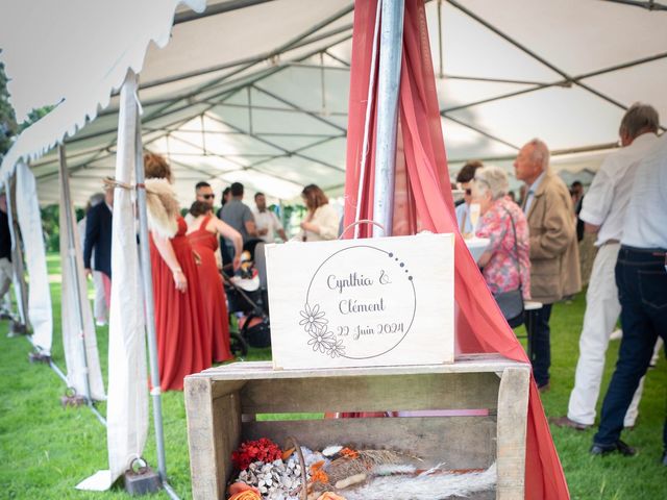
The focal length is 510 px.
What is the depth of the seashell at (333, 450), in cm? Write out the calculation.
Edges: (322, 451), (342, 448)
Actual span: about 5.6 cm
Span in pixels = sqrt((342 - 322)^2 + (451 - 448)^2) = 20 px
Distance from the camera = focal length * actual span / span in pixels = 510 * 5.6 / 20 = 142.8 cm
